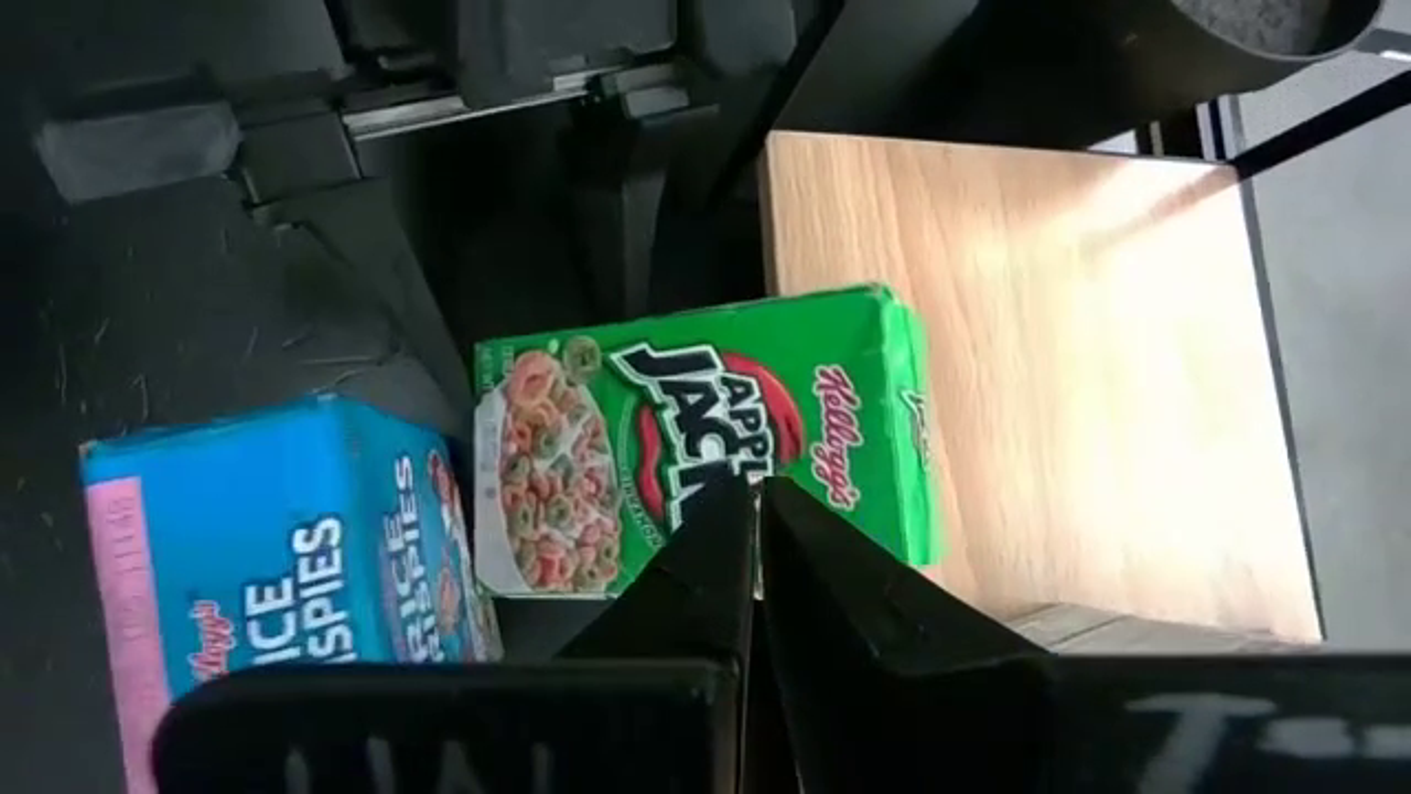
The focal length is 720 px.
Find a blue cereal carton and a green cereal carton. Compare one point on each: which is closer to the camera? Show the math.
Blue cereal carton: at (281, 552), depth ≈ 11.0 cm
Green cereal carton: at (772, 387), depth ≈ 18.1 cm
Compare the depths: 11.0 < 18.1
Closer to the camera: blue cereal carton
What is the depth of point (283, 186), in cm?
15.1
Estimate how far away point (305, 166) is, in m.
0.15
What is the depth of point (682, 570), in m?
0.07
